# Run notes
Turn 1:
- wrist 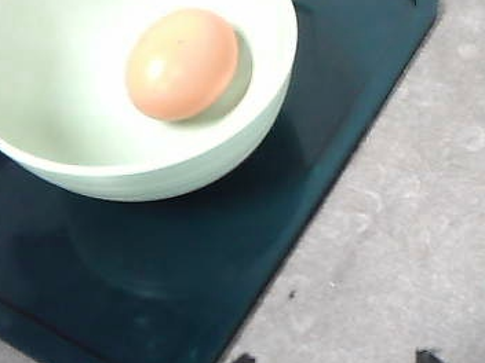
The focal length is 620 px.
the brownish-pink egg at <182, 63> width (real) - 5.5 centimeters.
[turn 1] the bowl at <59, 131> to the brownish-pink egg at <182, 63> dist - 6.1 centimeters.
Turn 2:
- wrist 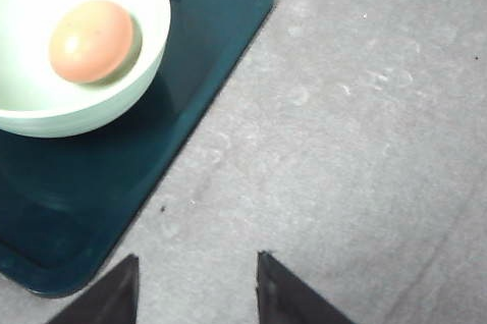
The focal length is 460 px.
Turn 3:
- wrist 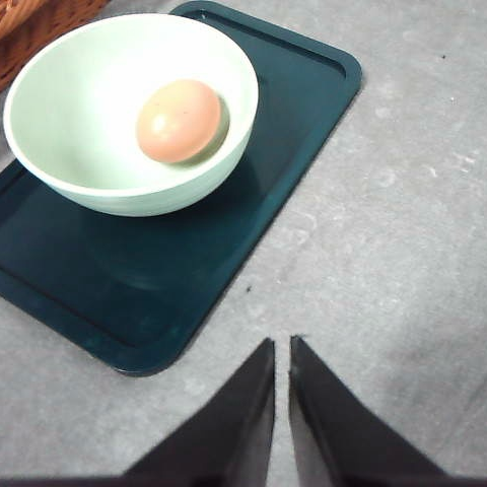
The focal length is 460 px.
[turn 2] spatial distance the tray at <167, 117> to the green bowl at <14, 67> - 9.9 centimeters.
